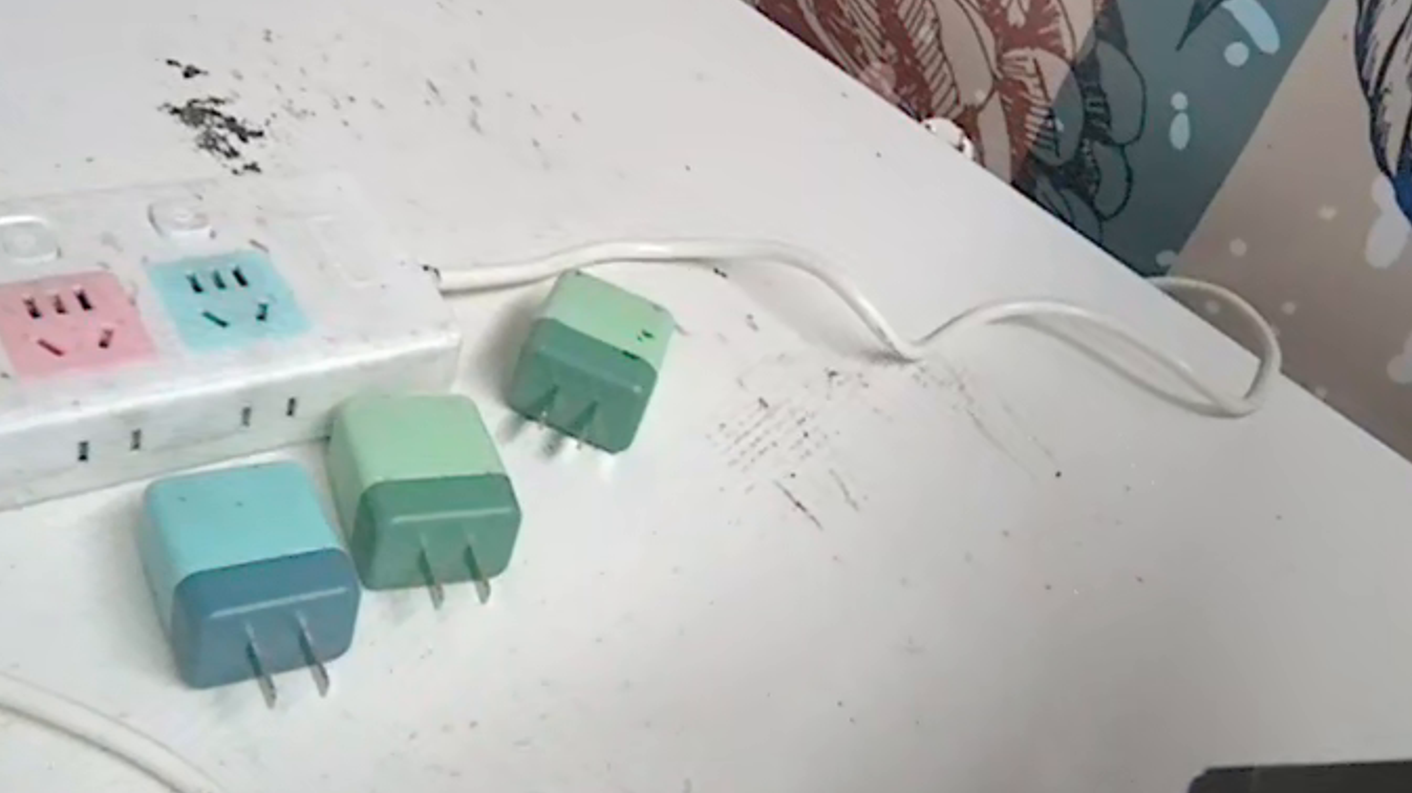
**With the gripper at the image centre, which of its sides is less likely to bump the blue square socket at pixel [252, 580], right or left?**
right

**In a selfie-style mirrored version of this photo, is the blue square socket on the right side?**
yes

